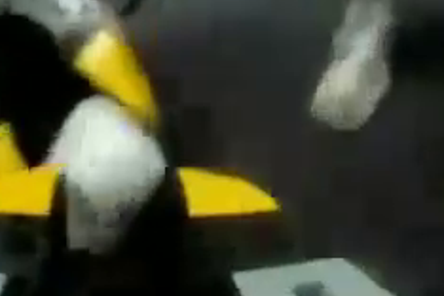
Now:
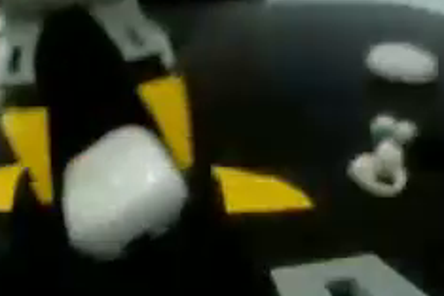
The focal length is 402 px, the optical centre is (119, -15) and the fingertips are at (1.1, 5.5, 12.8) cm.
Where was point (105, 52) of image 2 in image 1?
[46, 46]
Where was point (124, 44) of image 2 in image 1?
[59, 32]
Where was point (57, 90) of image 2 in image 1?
[10, 98]
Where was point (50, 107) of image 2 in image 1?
[11, 120]
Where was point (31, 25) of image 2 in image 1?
out of view
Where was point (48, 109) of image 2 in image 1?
[10, 122]
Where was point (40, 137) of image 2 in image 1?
[9, 154]
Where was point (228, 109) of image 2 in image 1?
[189, 63]
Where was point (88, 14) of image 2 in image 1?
[19, 14]
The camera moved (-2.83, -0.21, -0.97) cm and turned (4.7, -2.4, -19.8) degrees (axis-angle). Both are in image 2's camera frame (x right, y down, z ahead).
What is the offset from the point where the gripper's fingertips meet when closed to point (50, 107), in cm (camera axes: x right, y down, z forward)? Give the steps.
Same point in image 1: (11, 120)
Lens distortion: too large to triangulate
Depth ≈ 17.1 cm
Right of the camera ≈ -3.1 cm
Down from the camera ≈ 5.4 cm
Offset = (right, down, depth) - fingertips = (-3.1, 5.4, 17.1) - (1.1, 5.5, 12.8) = (-4.2, -0.1, 4.3) cm
Would the fingertips close on that exact spot? no
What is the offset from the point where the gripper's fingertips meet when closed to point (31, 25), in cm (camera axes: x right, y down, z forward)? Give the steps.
Same point in image 1: out of view, so can't triangulate
Depth ≈ 22.5 cm
Right of the camera ≈ -5.1 cm
Down from the camera ≈ 2.3 cm
Offset = (right, down, depth) - fingertips = (-5.1, 2.3, 22.5) - (1.1, 5.5, 12.8) = (-6.2, -3.2, 9.7) cm
Would the fingertips close on that exact spot? no
